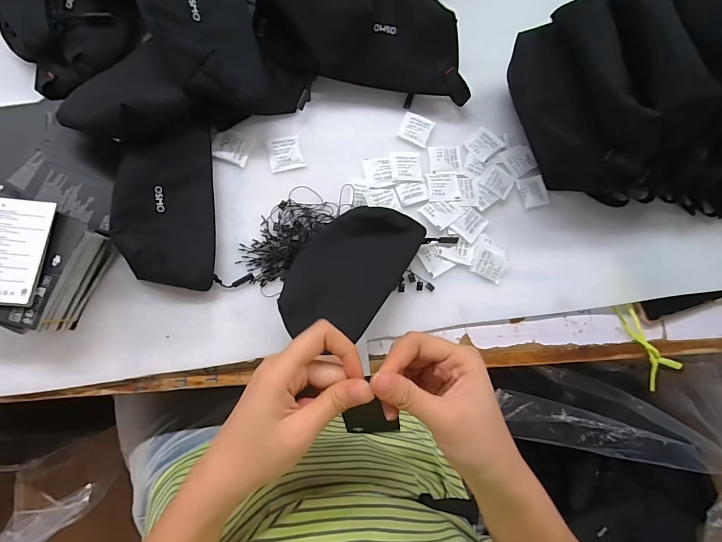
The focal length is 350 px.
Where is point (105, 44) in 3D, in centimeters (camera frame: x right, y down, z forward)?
(-27.3, -24.2, 37.5)

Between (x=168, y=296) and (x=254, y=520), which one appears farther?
(x=168, y=296)

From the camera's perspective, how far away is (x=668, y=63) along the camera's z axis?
1.109ft

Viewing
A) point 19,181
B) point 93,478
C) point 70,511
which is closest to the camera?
point 19,181

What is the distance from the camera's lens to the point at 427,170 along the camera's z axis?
44.0 cm

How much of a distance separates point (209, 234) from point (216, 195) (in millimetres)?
53

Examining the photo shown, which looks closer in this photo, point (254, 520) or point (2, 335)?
point (254, 520)

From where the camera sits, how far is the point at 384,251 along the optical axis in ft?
1.219

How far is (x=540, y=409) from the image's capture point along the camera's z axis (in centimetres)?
59.1

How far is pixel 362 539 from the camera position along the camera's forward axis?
270mm

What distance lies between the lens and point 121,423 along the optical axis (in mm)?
486

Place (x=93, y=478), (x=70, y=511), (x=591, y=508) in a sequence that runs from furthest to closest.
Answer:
(x=591, y=508) > (x=93, y=478) > (x=70, y=511)

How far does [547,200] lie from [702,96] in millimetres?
164

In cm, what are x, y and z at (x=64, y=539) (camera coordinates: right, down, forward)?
(-42.4, 38.3, 50.1)

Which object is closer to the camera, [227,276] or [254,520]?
[254,520]

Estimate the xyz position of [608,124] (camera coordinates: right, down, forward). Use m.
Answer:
(0.253, -0.150, 0.358)

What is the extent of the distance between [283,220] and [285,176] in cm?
5.6

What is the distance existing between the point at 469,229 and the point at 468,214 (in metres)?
0.018

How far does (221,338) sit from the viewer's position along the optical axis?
369mm

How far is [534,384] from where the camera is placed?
65.7cm

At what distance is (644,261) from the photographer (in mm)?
443

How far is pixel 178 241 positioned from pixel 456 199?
1.051ft

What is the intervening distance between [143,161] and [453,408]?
1.208 ft
